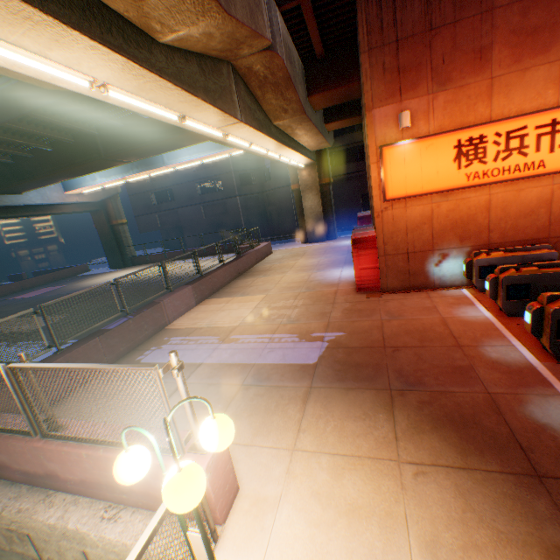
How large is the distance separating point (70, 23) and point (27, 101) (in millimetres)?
12118

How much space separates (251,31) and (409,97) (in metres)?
4.83

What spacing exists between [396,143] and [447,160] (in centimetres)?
152

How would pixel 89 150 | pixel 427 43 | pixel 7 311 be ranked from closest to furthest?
pixel 427 43
pixel 89 150
pixel 7 311

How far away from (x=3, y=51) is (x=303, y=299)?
9082 mm

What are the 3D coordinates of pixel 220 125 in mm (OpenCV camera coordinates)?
(-1833, -4723, 8562)

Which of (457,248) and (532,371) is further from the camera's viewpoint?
(457,248)

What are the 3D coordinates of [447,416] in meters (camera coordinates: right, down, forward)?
(2.59, 2.12, 4.33)

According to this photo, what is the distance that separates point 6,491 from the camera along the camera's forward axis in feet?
14.3

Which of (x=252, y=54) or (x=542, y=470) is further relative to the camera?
(x=252, y=54)

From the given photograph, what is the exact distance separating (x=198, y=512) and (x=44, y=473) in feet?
11.6

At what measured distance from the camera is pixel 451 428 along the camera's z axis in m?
4.12

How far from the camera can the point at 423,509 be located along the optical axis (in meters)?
3.17

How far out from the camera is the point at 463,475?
3.46 meters

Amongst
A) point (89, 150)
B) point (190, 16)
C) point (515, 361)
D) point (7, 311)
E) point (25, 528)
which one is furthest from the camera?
point (7, 311)

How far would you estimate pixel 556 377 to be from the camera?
471cm

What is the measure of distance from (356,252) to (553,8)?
296 inches

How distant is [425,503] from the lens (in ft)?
10.6

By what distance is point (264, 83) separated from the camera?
9.18 metres

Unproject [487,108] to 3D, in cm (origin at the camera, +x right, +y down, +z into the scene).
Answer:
(570, -469, 768)

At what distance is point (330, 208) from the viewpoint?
22.8m

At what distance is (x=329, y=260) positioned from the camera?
53.6 ft

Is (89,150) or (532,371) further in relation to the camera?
(89,150)
